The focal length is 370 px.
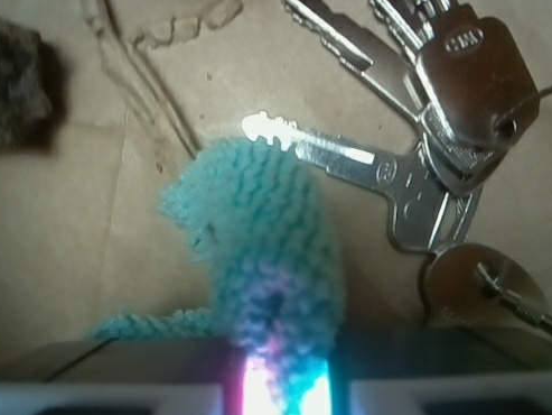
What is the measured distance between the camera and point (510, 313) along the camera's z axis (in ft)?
0.350

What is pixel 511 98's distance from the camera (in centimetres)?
9.4

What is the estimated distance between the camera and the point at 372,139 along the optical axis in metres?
0.105

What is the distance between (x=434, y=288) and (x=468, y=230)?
1.9cm

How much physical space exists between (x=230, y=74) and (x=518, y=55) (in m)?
0.077

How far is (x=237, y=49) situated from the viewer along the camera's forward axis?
0.341ft

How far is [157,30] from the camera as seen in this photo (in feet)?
0.342

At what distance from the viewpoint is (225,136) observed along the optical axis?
10.7 cm

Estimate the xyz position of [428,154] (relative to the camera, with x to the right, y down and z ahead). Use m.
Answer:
(0.042, -0.015, 0.102)

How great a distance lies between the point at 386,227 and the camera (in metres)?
0.108

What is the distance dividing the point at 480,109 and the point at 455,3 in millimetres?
30

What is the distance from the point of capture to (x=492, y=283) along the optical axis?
10.6 centimetres

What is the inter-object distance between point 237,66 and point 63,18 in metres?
0.054

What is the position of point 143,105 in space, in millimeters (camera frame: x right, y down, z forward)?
(-38, -29, 107)

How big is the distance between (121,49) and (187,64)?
2.0 centimetres

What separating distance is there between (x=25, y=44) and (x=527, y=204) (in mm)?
145

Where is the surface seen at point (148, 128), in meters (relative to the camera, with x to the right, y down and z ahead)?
(-0.037, -0.023, 0.108)

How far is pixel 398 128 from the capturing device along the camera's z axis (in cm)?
10.4
